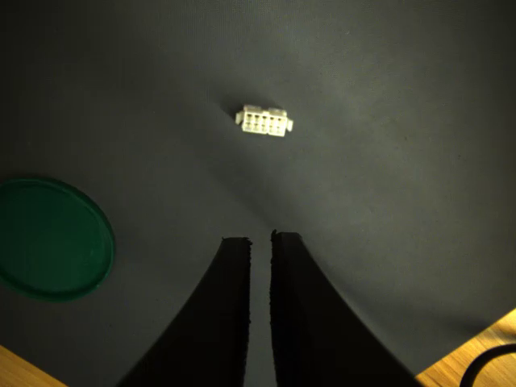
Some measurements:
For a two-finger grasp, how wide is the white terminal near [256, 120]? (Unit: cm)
1.3
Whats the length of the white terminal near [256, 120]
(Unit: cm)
3.1
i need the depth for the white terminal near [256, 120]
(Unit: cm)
25.9
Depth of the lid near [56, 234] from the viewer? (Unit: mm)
282
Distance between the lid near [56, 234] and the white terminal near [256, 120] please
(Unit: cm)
13.2
